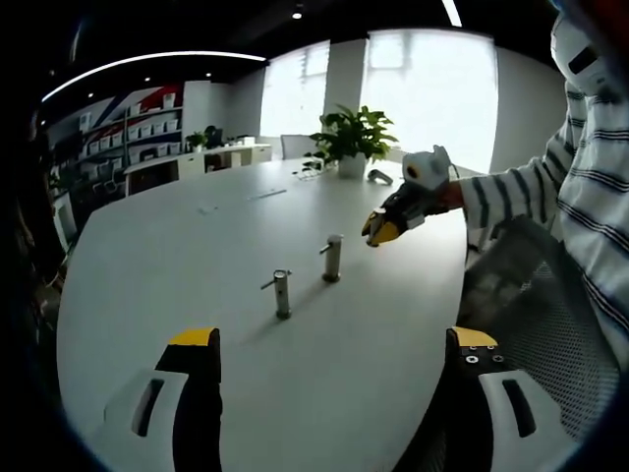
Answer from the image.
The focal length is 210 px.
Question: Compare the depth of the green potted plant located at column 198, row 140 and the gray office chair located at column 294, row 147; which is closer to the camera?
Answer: The gray office chair

